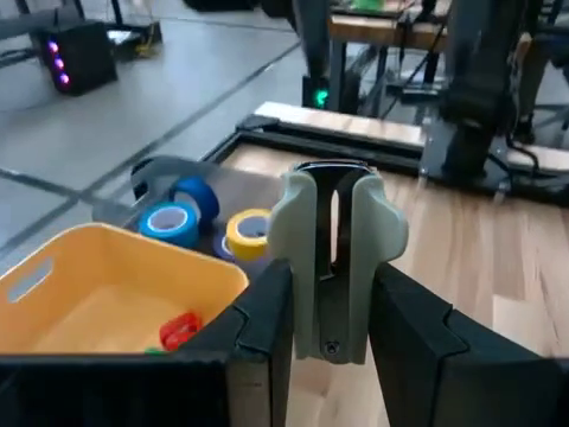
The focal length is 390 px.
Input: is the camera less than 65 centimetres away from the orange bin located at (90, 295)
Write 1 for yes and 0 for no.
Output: 1
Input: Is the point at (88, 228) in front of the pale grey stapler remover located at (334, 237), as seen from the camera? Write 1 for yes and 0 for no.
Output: 0
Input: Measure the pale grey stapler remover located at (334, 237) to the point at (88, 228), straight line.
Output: 35.3 centimetres
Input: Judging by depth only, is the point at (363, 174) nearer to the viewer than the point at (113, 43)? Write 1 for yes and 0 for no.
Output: 1
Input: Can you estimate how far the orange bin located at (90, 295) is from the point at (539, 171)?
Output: 62.7 centimetres
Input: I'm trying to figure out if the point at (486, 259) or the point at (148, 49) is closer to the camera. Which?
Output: the point at (486, 259)
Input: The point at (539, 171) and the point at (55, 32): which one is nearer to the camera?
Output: the point at (539, 171)
